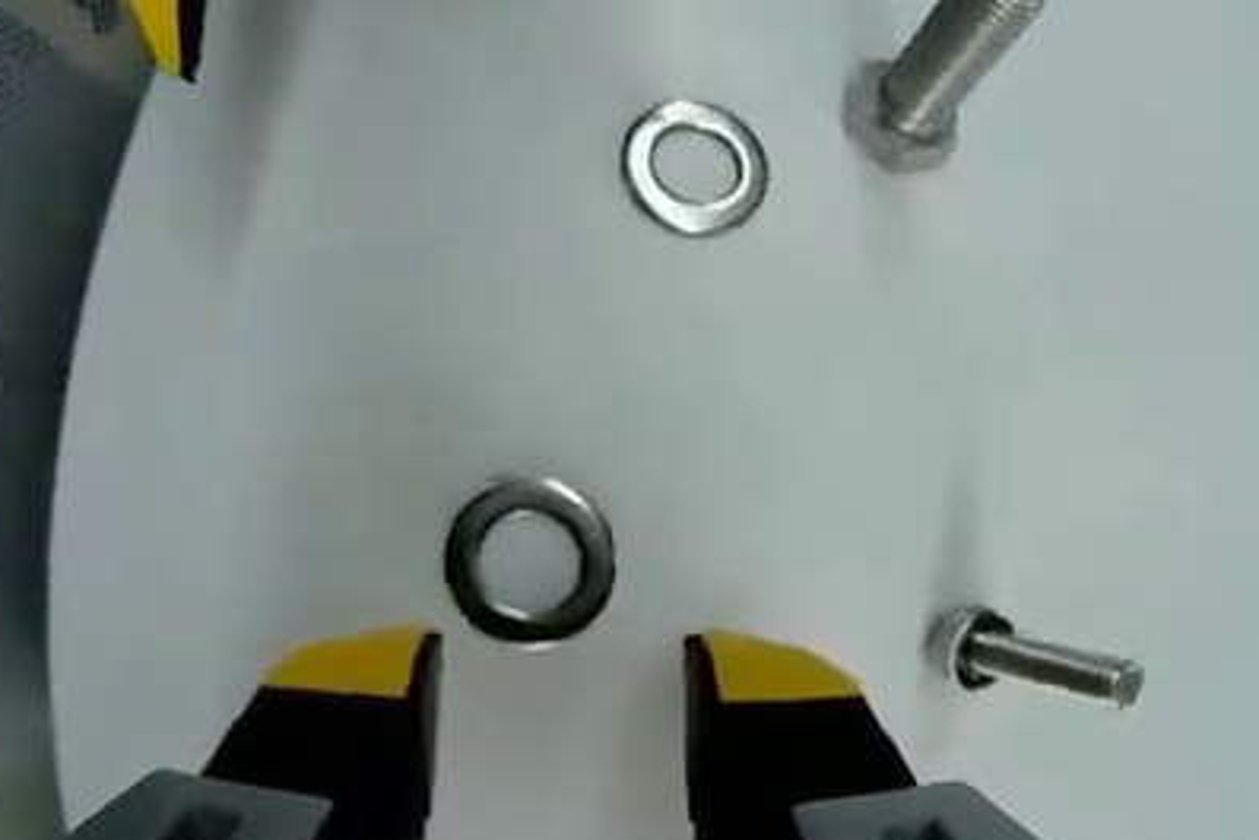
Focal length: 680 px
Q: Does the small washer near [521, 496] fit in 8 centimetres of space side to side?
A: Yes.
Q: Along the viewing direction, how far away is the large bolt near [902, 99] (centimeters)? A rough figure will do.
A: 14 centimetres.
